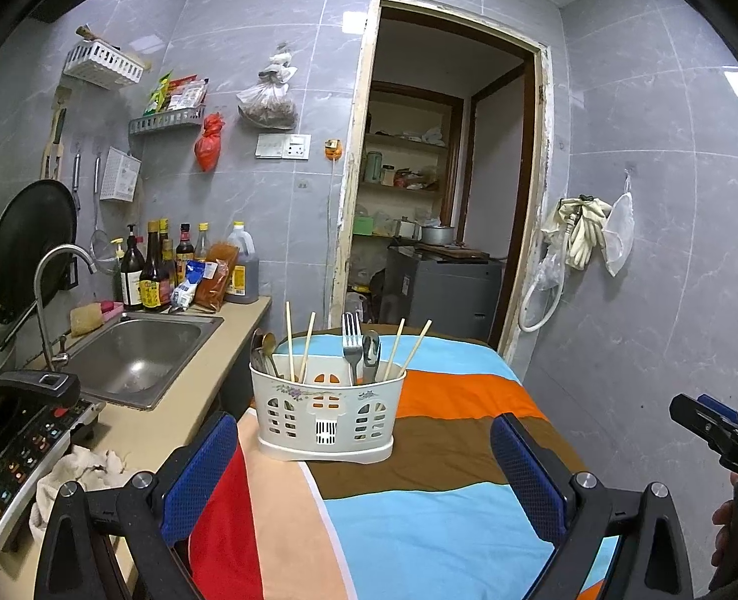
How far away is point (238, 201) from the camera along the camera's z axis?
0.90 metres

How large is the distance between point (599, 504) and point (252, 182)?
1041 mm

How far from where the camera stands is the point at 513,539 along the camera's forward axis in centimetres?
23.3

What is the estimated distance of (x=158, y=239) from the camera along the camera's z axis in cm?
73.5

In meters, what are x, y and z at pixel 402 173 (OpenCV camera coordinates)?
(0.254, -0.968, 2.202)

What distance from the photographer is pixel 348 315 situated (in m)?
0.41

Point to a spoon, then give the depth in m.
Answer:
[269,346], 0.367 m

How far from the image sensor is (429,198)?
2.31 metres

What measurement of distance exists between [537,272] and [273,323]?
94.3cm

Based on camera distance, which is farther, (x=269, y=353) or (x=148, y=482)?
(x=269, y=353)

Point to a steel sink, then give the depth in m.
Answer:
[137,348], 0.695 m

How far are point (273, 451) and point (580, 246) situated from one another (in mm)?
1056

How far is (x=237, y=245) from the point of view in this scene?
872mm

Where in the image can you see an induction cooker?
(15, 443)

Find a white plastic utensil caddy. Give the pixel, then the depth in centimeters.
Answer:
(325,418), 33.7 centimeters

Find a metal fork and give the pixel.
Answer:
(351, 334)

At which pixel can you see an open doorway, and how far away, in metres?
[434,204], 2.314 metres

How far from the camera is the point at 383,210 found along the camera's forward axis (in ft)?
7.54

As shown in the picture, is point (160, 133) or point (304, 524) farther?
point (160, 133)

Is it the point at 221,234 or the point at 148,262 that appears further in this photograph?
the point at 221,234

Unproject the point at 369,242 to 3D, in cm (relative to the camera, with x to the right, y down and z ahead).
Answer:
(0.4, -43.4, 230.7)

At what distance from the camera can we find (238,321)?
0.77 m

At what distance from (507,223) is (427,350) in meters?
1.15
